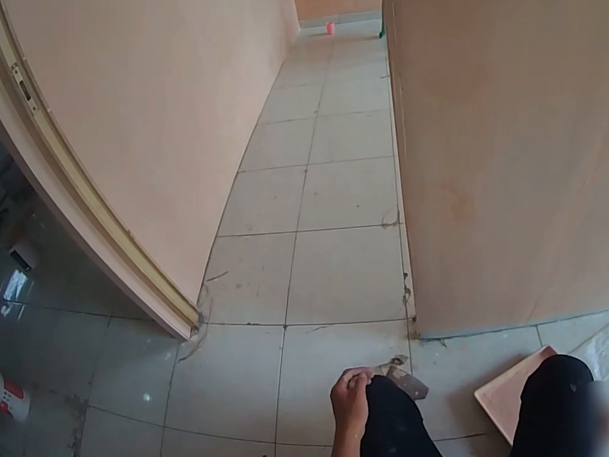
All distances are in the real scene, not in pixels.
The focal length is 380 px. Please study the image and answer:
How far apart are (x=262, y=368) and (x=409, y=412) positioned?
0.55 metres

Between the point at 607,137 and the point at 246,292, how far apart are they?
3.809ft

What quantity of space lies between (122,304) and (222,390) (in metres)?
0.51

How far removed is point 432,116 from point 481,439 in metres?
0.81

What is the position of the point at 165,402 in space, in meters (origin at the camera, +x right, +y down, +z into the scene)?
(-0.477, 0.551, 1.061)

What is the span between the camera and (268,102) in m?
2.03

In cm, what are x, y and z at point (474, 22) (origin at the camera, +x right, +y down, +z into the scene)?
(18.8, -24.2, 35.8)

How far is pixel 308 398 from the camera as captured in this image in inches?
39.98

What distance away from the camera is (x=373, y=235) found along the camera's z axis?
135.3cm

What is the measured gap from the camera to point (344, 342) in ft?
3.63

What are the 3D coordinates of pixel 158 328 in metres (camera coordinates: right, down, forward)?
(-0.558, 0.370, 1.296)

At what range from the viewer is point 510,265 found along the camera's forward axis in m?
0.72

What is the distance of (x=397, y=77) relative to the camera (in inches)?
17.36

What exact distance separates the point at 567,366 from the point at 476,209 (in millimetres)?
389

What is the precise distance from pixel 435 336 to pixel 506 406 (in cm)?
29.8

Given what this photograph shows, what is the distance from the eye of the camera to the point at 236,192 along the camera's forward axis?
1.63m

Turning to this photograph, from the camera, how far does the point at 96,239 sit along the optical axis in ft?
2.81

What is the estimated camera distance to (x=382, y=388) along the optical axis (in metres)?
0.70
